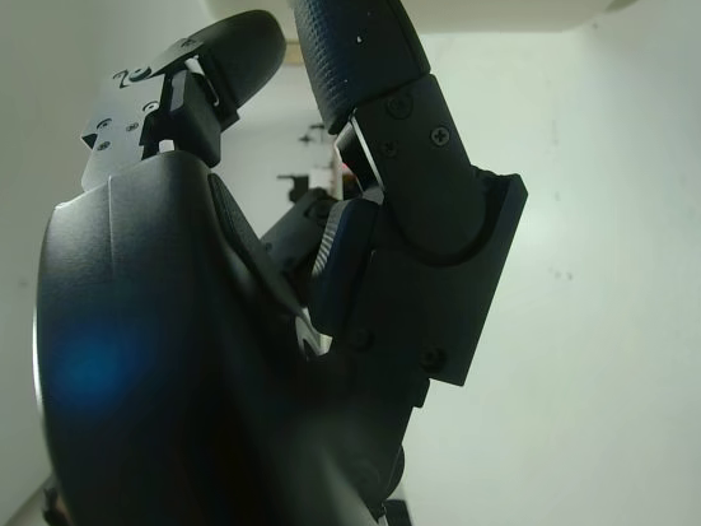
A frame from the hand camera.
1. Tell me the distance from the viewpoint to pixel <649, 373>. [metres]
0.156
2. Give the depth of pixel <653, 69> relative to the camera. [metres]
0.141
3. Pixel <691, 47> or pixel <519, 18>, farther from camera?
pixel <519, 18>
